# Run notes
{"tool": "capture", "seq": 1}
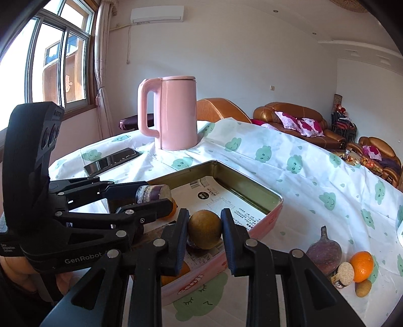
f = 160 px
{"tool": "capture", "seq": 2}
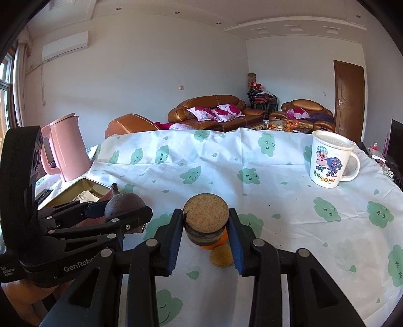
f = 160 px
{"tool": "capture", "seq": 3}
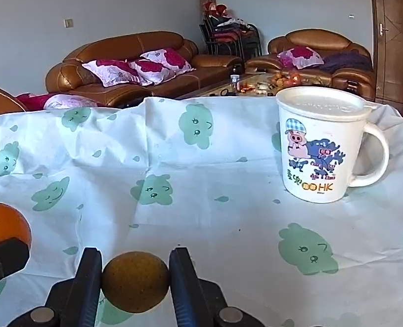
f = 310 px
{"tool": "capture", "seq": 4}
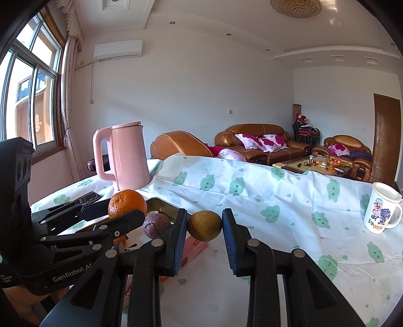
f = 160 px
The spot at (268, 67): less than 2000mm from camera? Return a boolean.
False
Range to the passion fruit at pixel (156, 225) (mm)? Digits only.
235
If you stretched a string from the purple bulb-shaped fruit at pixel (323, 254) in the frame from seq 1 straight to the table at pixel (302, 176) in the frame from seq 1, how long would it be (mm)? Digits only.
252
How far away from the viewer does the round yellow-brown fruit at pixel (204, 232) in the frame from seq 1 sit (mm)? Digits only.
100
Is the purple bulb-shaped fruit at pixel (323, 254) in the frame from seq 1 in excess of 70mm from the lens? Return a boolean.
True
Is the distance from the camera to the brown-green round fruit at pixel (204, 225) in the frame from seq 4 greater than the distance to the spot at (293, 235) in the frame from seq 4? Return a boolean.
False
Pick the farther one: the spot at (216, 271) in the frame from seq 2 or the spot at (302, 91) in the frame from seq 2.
spot at (302, 91) in the frame from seq 2
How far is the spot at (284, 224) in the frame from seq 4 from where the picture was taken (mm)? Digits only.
276
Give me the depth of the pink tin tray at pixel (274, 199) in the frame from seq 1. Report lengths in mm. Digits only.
201
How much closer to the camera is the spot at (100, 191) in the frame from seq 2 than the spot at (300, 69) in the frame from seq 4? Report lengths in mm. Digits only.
2941
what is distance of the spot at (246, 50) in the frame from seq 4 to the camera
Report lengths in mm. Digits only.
2670
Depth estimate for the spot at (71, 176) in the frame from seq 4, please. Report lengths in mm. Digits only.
1536
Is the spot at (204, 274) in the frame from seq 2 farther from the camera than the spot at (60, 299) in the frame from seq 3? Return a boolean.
True
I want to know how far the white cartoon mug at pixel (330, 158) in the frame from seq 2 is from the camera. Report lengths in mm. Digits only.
211
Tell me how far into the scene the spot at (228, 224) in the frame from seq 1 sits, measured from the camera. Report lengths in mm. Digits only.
96
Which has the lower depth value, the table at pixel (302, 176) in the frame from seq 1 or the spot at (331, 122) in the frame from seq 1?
table at pixel (302, 176) in the frame from seq 1
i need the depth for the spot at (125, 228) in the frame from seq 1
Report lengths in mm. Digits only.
96
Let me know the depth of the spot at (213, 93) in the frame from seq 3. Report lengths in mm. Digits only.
1974
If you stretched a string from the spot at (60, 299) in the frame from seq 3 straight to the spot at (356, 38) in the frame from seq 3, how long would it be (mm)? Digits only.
4377
